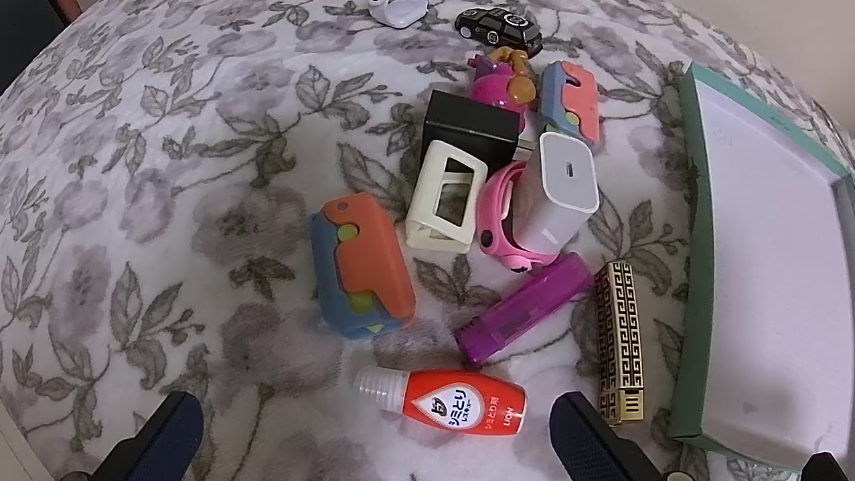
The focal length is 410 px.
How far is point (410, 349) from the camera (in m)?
0.194
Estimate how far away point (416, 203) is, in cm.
19.2
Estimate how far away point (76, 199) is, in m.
0.257
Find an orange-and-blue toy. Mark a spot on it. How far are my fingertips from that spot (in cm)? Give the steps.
Where the fingertips would meet: at (373, 385), depth ≈ 13.1 cm
Orange-and-blue toy: at (362, 278), depth ≈ 18.9 cm
Forward = object depth - fingertip depth = 18.9 - 13.1 = 5.8 cm
Right of the fingertips ≈ -0.5 cm
Down from the fingertips ≈ -3.5 cm
Total distance = √(forward² + right² + down²) = √(5.8² + (-0.5)² + (-3.5)²) = 6.8 cm
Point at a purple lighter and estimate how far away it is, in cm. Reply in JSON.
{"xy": [560, 281], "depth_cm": 19.0}
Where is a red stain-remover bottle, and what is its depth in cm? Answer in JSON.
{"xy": [467, 402], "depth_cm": 16.3}
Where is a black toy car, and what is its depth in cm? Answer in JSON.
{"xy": [496, 27], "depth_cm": 26.1}
